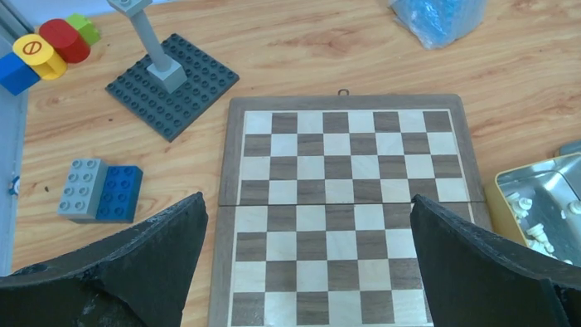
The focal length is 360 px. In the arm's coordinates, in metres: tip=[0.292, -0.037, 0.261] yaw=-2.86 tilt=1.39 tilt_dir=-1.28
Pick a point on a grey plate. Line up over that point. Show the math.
Grey plate: pixel (171, 110)
Where the gripper would land: (316, 288)
Error right in the image ~ -0.187 m
Error up in the image ~ 0.217 m
Image right, in the arm's axes = (cos(yaw), sin(yaw)) = (cos(-2.86), sin(-2.86)) = (-0.961, -0.278)
Image up, in the arm's axes = (-sin(yaw), cos(yaw)) = (0.278, -0.961)
Move = error right * image right + error up * image up = -0.187 * (-0.961, -0.278) + 0.217 * (0.278, -0.961) = (0.240, -0.157) m
Goal = tip + move = (0.292, -0.037) + (0.240, -0.157) = (0.532, -0.194) m
Length of the move = sqrt(0.240**2 + (-0.157)**2) = 0.287 m
Already lined up (within 0.02 m)? 0.287 >= 0.02, so no
